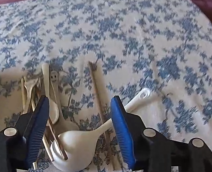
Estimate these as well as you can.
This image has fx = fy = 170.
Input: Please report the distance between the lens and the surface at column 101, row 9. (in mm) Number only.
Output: 493
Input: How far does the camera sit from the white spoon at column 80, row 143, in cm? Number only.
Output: 19.4
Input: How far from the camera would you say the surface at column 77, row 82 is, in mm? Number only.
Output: 295
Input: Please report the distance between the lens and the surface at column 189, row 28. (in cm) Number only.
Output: 39.3
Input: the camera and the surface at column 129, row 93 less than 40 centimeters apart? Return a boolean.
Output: True
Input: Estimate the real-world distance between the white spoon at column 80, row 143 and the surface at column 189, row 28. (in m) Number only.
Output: 0.390
